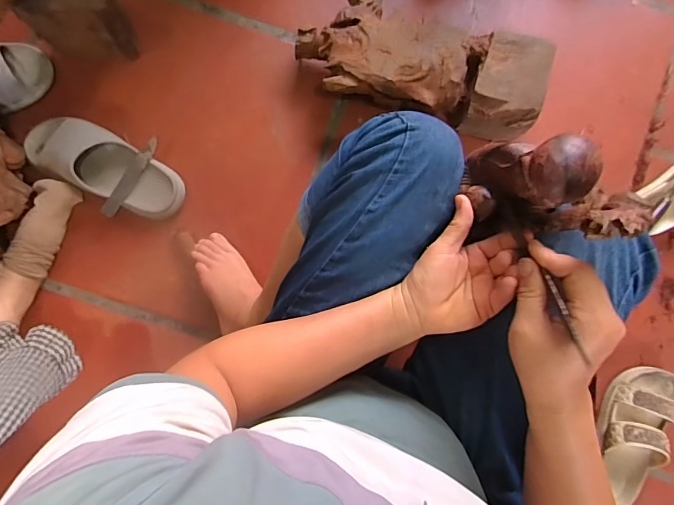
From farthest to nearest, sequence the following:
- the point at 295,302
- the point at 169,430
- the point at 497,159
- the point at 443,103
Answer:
the point at 443,103, the point at 295,302, the point at 497,159, the point at 169,430

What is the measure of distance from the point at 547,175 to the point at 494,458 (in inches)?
10.99

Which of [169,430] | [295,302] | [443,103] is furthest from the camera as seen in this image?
[443,103]

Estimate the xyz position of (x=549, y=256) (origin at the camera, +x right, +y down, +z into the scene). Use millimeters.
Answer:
(157, 4, 318)

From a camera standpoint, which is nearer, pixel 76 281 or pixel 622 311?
pixel 622 311

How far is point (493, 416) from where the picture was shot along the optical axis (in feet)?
1.351

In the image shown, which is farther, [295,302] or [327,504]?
[295,302]

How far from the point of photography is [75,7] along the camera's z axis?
0.595 m

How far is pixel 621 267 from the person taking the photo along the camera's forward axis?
394 millimetres

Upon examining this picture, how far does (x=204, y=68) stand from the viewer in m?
0.707

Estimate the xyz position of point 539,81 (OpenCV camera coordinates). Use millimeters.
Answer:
(290, -245, 625)

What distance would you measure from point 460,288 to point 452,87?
1.231ft

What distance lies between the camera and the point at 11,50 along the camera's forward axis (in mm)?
675

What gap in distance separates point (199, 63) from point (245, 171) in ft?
0.638

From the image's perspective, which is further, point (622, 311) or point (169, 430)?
point (622, 311)

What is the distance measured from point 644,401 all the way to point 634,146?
0.413 meters

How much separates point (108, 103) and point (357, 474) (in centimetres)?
68.7

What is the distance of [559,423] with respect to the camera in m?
0.329

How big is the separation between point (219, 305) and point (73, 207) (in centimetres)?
28.8

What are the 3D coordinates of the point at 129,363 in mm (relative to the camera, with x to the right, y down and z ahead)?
(-328, 176, 665)

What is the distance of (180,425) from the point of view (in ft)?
0.771

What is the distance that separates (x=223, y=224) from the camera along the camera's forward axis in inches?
26.86

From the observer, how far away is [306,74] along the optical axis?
718 mm
